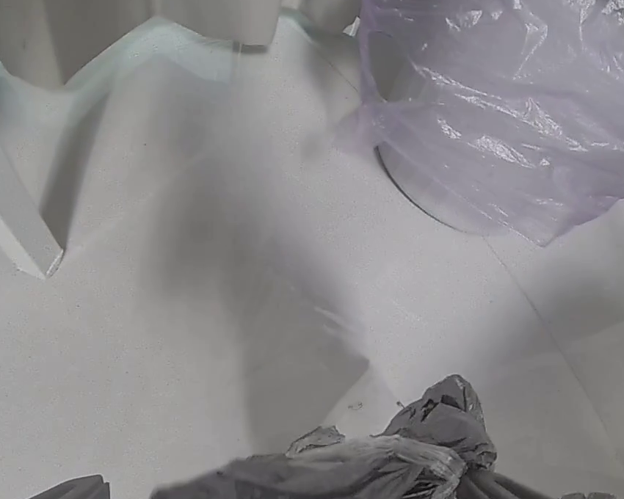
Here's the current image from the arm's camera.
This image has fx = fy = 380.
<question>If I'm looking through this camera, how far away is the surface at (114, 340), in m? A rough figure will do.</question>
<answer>About 0.23 metres.</answer>
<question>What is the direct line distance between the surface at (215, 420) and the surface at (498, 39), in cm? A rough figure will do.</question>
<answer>Just about 27 centimetres.</answer>
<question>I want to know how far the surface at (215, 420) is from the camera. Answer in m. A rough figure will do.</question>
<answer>The depth is 0.22 metres.</answer>
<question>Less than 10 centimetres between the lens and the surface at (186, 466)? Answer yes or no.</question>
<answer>No.</answer>
